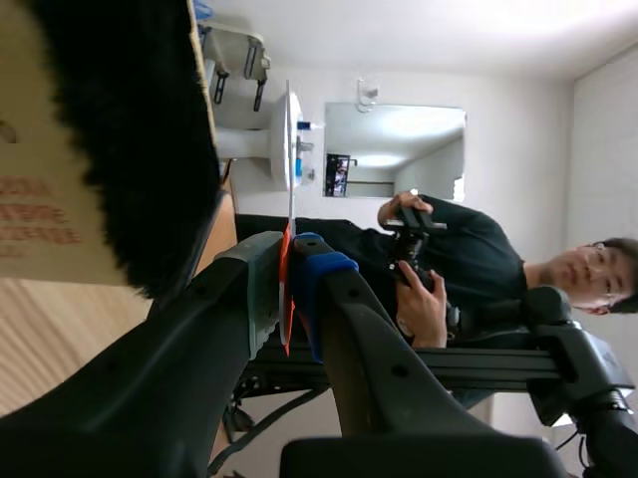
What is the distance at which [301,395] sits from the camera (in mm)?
756

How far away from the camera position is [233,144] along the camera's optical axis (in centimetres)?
233.6

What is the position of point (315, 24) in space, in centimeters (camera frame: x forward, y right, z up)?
(195.2, -4.7, 107.3)

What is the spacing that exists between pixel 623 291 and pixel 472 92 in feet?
6.239

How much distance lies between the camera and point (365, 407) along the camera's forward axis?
64 mm

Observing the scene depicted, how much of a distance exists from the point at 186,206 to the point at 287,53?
2.385 m

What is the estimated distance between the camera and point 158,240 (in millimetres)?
125

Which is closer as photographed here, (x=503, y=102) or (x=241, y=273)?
(x=241, y=273)

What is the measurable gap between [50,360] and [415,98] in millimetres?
2552

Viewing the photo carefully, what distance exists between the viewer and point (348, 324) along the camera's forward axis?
0.079 m

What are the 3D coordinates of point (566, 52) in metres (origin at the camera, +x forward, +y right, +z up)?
(2.060, 1.297, 0.991)

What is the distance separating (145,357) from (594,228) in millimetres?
2651

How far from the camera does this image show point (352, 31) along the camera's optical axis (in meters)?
2.000

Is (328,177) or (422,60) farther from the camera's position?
(328,177)

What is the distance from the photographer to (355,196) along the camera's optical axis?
265.0cm

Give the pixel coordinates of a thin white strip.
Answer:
(289,150)

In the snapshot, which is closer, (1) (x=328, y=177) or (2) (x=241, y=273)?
(2) (x=241, y=273)

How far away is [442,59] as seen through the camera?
2.239 meters
